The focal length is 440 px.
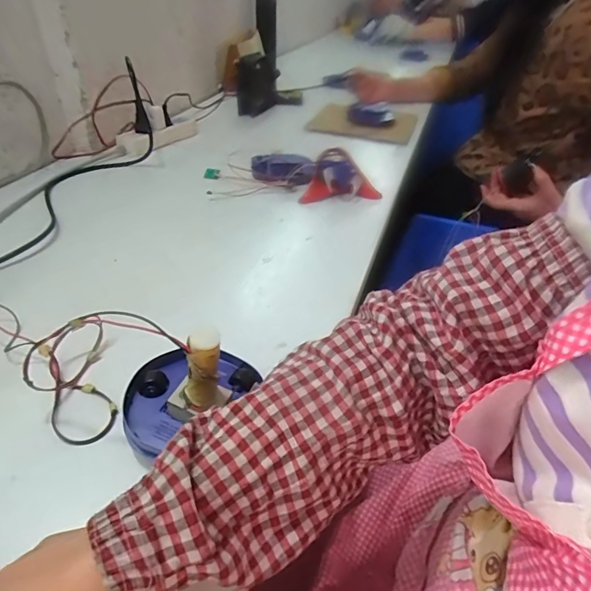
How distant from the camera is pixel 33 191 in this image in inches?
26.49

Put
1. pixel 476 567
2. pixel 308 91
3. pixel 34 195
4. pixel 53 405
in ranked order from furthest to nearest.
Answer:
pixel 308 91, pixel 34 195, pixel 53 405, pixel 476 567

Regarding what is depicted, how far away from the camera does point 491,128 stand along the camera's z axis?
99.6 centimetres

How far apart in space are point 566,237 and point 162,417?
12.02 inches

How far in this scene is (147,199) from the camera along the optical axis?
28.54 inches

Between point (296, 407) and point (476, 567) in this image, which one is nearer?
point (296, 407)

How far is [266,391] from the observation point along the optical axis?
0.269 m

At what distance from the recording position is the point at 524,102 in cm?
88.5

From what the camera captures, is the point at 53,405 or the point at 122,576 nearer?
the point at 122,576

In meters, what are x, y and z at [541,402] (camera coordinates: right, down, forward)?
(0.134, 0.058, 0.238)

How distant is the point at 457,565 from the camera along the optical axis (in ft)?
1.071

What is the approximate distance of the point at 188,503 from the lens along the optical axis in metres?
0.221

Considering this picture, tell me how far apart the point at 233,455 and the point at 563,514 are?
0.567 feet

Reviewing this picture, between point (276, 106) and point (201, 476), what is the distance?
3.268 feet

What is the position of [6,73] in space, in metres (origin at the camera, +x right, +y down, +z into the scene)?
(-0.413, -0.318, 0.629)

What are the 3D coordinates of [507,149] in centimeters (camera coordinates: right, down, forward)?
(47.5, -32.6, 98.2)

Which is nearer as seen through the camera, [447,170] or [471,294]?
[471,294]

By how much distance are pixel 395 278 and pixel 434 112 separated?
0.552 meters

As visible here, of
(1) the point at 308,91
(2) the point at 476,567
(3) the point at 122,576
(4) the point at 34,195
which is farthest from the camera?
(1) the point at 308,91

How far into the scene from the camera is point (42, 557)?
229 mm

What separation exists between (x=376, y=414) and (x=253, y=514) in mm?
94

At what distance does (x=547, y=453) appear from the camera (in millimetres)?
245

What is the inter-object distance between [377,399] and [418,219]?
2.390ft
